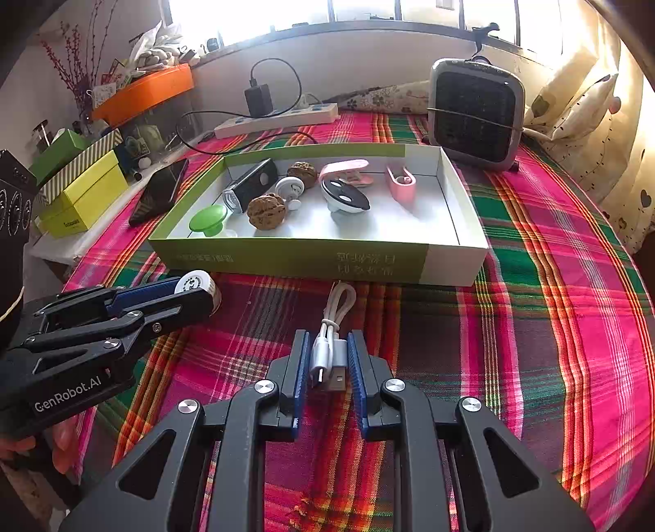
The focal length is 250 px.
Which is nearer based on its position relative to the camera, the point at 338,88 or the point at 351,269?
the point at 351,269

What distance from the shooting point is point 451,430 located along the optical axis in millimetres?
61

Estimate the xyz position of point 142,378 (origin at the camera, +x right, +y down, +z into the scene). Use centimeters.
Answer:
(-12.5, 7.1, 12.7)

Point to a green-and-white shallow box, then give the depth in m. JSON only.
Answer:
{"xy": [286, 258], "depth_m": 0.152}

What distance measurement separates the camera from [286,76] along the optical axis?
0.437 meters

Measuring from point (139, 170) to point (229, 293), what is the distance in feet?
1.781

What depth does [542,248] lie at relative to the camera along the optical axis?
15.7 cm

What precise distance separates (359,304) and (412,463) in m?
0.107

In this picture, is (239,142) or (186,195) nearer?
(186,195)

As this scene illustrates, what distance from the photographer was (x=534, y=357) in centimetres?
10.6

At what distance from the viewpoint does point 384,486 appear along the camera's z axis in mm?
82

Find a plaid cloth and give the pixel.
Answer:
(552,327)

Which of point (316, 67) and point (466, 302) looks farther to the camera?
point (316, 67)

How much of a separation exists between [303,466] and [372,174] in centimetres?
25.2

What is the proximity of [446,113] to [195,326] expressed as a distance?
0.325m

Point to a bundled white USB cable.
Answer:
[330, 352]

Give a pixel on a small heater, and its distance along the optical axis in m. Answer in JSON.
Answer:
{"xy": [477, 112], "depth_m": 0.198}

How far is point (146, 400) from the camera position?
0.385 ft

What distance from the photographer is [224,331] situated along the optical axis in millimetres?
147

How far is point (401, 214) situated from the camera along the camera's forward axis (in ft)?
0.646

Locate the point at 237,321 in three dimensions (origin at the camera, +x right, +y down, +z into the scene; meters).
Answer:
(-0.056, 0.030, 0.152)
